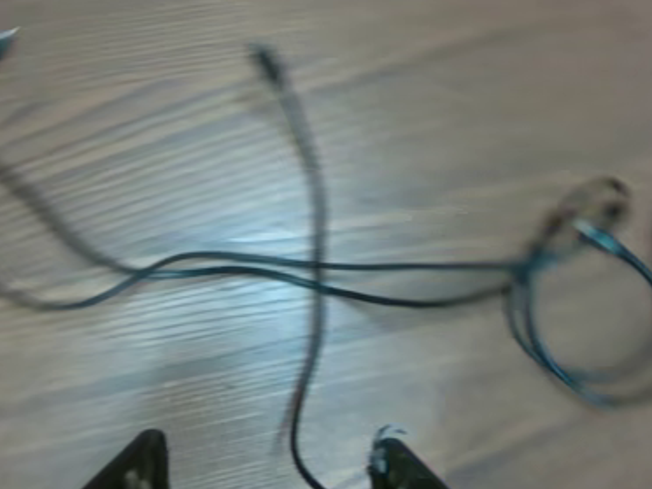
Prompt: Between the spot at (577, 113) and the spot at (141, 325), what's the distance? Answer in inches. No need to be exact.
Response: The distance is about 14 inches.

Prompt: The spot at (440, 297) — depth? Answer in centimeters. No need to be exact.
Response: Depth: 40 centimeters.

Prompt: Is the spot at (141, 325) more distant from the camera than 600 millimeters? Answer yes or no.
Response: No.

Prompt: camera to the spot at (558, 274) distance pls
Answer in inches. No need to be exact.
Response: It's 16 inches away.

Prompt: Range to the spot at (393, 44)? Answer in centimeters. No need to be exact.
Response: The camera is 43 centimeters from the spot at (393, 44).

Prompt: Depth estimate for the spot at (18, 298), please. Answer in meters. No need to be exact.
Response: That's 0.34 meters.

